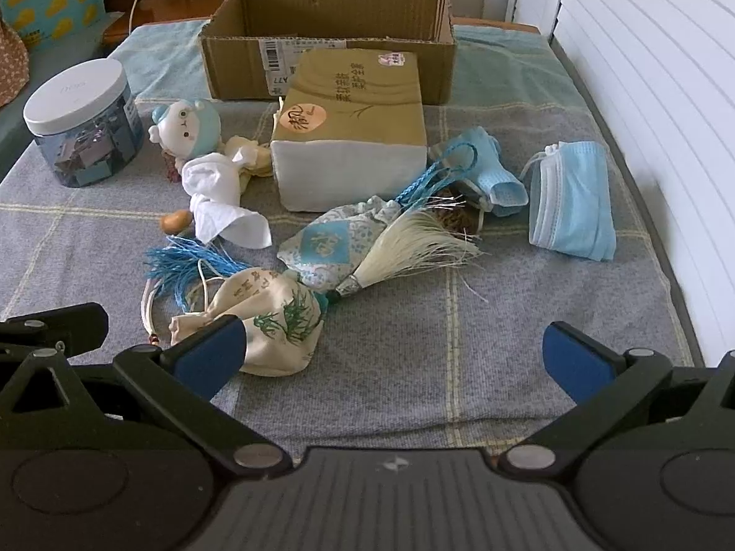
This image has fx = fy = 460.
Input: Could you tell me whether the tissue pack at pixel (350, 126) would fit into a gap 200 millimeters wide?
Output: Yes
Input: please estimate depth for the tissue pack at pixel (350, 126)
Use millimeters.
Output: 278
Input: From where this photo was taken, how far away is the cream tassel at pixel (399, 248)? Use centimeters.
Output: 26.6
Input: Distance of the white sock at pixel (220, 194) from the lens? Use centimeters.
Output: 27.5
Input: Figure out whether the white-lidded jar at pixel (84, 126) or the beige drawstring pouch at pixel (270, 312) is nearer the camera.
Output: beige drawstring pouch
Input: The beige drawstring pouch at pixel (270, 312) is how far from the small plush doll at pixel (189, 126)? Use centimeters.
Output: 16.2
